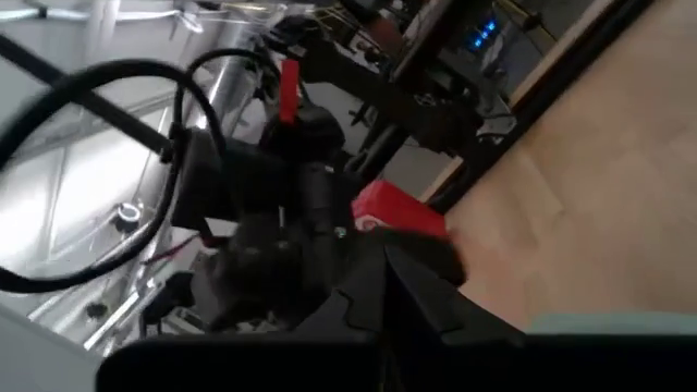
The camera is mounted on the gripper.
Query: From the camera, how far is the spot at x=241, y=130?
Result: about 465.1 centimeters
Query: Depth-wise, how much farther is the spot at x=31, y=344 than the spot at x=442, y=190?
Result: about 120.8 centimeters
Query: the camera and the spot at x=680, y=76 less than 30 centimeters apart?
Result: nope
